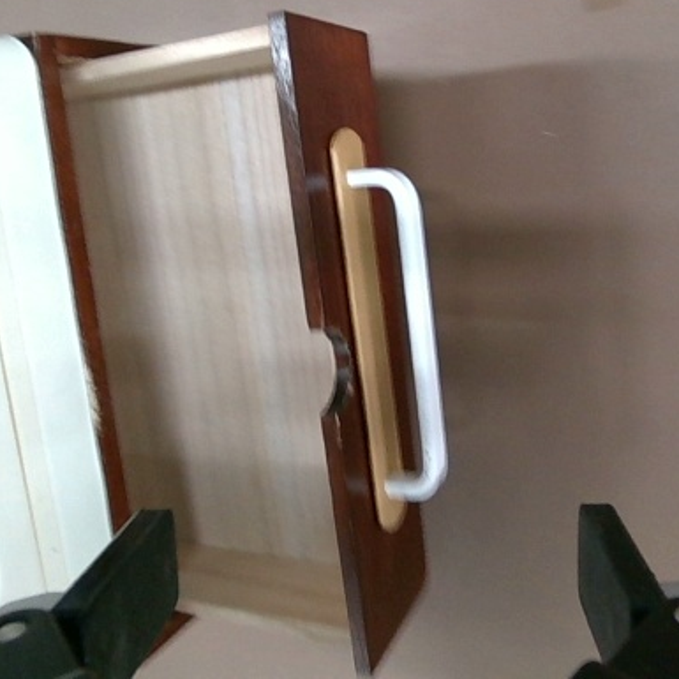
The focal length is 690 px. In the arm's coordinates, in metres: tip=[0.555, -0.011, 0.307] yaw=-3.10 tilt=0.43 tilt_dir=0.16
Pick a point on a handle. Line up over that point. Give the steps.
Handle: pixel (404, 485)
Where the gripper would land: (598, 254)
Gap right in the image ≈ -0.066 m
Gap up in the image ≈ -0.095 m
Image right, in the arm's axes = (cos(yaw), sin(yaw)) = (cos(-3.10), sin(-3.10)) = (-0.999, -0.042)
Image up, in the arm's axes = (-sin(yaw), cos(yaw)) = (0.042, -0.999)
Move = gap right · image right + gap up · image up = -0.066 · (-0.999, -0.042) + (-0.095) · (0.042, -0.999) = (0.062, 0.098) m
Target = tip + move = (0.555, -0.011) + (0.062, 0.098) = (0.617, 0.087) m
Distance to move = √(0.062² + 0.098²) = 0.116 m
Lined up already (within 0.02 m)? 0.116 ≥ 0.02, so no
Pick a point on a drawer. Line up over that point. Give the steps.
Drawer: pixel (247, 281)
Where the gripper would land: (598, 254)
Gap right in the image ≈ -0.179 m
Gap up in the image ≈ -0.007 m
Image right, in the arm's axes = (cos(yaw), sin(yaw)) = (cos(-3.10), sin(-3.10)) = (-0.999, -0.042)
Image up, in the arm's axes = (-sin(yaw), cos(yaw)) = (0.042, -0.999)
Move = gap right · image right + gap up · image up = -0.179 · (-0.999, -0.042) + (-0.007) · (0.042, -0.999) = (0.179, 0.015) m
Target = tip + move = (0.555, -0.011) + (0.179, 0.015) = (0.734, 0.004) m
Distance to move = √(0.179² + 0.015²) = 0.180 m
Lined up already (within 0.02 m)? 0.180 ≥ 0.02, so no
